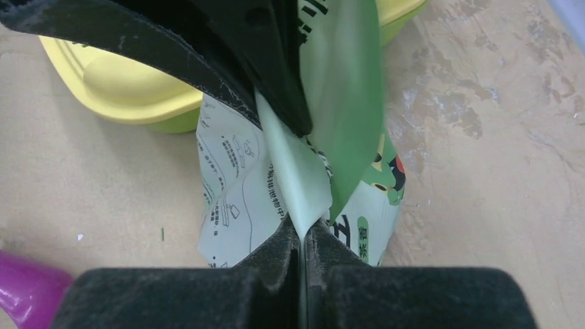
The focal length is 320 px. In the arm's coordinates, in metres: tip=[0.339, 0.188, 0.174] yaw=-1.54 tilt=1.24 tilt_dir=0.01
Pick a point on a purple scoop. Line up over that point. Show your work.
Purple scoop: pixel (28, 284)
Spot straight below the gripper: (302, 211)
Error right in the picture ≈ -0.204 m
Error up in the picture ≈ -0.032 m
Picture right, in the arm's axes = (cos(yaw), sin(yaw)) = (cos(-1.54), sin(-1.54)) = (0.031, -1.000)
Picture up, in the arm's axes = (-sin(yaw), cos(yaw)) = (1.000, 0.031)
Move = error right × picture right + error up × picture up = -0.204 × (0.031, -1.000) + (-0.032) × (1.000, 0.031) = (-0.038, 0.203) m
Target = tip + move = (0.339, 0.188) + (-0.038, 0.203) = (0.301, 0.391) m
Length of the move = √((-0.038)² + 0.203²) = 0.207 m
Lined up to begin with (within 0.02 m)? 0.207 ≥ 0.02, so no
